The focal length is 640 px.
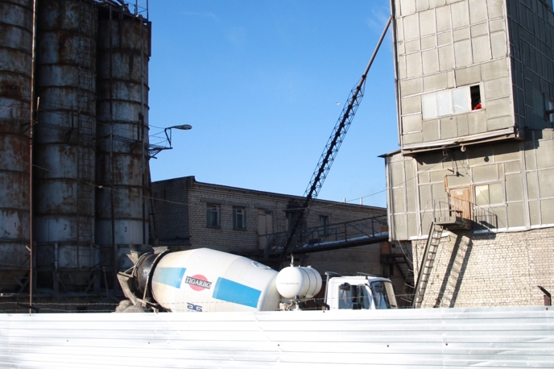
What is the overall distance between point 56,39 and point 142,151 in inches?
235

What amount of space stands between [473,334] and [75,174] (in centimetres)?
2252

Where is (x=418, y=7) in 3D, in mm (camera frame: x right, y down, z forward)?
(5295, -6620, 23694)

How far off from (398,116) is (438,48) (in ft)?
9.29

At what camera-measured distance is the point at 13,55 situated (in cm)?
2600

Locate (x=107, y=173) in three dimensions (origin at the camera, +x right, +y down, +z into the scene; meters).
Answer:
(-7.48, -0.48, 28.49)

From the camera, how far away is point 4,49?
25851 mm

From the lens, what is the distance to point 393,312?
7.60m

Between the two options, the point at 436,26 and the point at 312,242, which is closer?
the point at 436,26

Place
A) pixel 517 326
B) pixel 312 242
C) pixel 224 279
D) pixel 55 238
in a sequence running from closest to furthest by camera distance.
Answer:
1. pixel 517 326
2. pixel 224 279
3. pixel 55 238
4. pixel 312 242

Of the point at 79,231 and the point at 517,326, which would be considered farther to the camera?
the point at 79,231

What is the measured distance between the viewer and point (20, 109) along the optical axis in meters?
25.8

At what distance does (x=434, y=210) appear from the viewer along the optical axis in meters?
23.2

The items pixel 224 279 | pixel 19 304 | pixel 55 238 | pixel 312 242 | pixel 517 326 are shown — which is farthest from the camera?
pixel 312 242

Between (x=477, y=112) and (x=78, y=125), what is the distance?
1611 cm

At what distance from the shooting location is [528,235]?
21.0m

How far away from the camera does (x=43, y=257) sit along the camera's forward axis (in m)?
25.8

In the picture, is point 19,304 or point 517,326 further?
point 19,304

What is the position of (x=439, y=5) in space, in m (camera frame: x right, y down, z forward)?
(5.96, -6.57, 23.19)

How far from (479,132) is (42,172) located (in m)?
17.3

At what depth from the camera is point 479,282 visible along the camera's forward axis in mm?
21724

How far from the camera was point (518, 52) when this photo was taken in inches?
873

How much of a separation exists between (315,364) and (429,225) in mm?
16101
